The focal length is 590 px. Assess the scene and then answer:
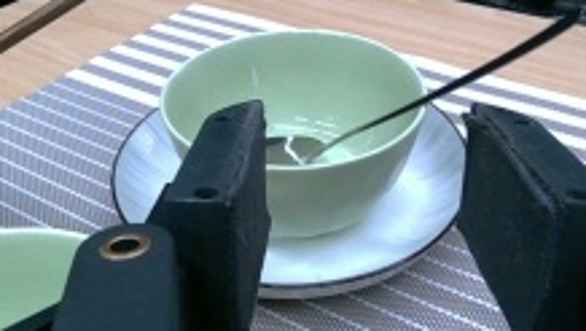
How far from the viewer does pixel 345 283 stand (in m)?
0.232

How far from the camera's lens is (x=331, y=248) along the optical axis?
27.8 cm

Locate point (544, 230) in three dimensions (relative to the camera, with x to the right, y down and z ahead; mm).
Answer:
(33, 8, 75)

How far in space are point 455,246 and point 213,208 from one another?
0.763ft

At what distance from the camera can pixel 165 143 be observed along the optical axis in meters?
0.332

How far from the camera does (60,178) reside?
1.112ft

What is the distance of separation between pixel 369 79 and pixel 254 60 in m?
0.064

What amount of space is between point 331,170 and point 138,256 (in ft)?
0.519

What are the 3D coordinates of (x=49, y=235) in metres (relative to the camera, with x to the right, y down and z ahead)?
(-0.072, 0.021, 0.178)

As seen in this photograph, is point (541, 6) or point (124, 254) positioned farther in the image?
point (541, 6)

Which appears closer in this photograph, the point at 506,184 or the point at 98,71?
the point at 506,184

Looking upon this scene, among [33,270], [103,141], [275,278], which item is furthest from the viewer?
[103,141]

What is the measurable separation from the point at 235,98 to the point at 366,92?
0.070 meters

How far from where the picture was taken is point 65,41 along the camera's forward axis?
48.0cm

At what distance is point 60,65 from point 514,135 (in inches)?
16.57

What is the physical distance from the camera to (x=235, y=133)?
94 mm

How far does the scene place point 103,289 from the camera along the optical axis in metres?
0.064

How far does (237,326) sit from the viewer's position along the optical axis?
81 mm

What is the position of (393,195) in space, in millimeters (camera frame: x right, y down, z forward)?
(53, 15, 306)

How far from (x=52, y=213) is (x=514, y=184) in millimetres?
283

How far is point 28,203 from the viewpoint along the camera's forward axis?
325 millimetres

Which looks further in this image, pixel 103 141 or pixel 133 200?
pixel 103 141

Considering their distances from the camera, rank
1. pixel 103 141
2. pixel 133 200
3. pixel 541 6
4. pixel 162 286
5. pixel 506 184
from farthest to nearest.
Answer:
pixel 541 6, pixel 103 141, pixel 133 200, pixel 506 184, pixel 162 286
